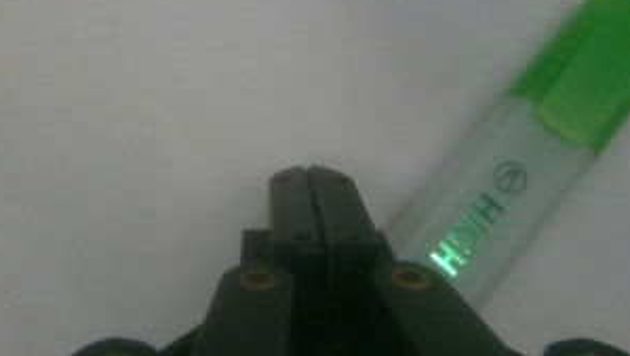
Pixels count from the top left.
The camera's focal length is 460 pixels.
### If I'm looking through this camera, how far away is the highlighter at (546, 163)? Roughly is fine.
12cm.

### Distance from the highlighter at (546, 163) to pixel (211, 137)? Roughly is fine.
9cm.

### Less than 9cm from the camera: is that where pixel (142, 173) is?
No.

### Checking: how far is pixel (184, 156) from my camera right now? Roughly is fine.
12cm.

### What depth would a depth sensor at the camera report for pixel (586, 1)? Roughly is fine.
13cm.

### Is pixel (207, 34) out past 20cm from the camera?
No.

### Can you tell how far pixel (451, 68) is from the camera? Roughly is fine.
13cm.

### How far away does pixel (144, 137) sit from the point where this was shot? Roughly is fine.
12cm.

